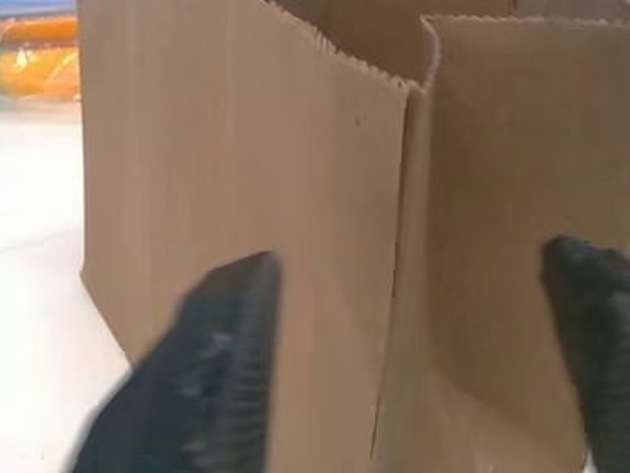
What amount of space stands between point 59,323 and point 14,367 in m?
0.026

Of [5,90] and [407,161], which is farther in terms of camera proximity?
[5,90]

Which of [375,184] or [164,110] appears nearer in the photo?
[375,184]

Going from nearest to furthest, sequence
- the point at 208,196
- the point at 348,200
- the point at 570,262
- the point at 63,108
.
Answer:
the point at 570,262 < the point at 348,200 < the point at 208,196 < the point at 63,108

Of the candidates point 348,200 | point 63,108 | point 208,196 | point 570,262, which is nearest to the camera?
point 570,262

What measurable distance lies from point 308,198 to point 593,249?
5.4cm

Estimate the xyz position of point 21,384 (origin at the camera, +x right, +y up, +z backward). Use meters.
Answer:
(-0.108, -0.054, -0.255)

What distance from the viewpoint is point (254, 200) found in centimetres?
14.9

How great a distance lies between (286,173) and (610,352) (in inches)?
2.96

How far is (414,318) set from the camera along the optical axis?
0.115 metres

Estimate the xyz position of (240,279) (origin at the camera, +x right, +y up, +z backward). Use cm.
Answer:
(-1.0, -0.6, -9.2)

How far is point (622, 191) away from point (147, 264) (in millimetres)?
152

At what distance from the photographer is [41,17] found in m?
0.452

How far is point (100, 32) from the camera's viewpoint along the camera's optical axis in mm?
236

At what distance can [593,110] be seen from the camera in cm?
13.1

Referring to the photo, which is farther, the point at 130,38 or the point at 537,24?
the point at 130,38

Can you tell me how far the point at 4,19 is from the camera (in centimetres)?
45.2

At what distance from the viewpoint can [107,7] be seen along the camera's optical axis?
0.224 meters

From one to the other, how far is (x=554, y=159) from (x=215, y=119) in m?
0.081

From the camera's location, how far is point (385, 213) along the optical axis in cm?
10.6

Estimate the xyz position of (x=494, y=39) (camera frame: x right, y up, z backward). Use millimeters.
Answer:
(31, 34, -112)

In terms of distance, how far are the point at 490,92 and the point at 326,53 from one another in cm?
3.0

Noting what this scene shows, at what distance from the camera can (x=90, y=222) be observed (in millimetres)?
290
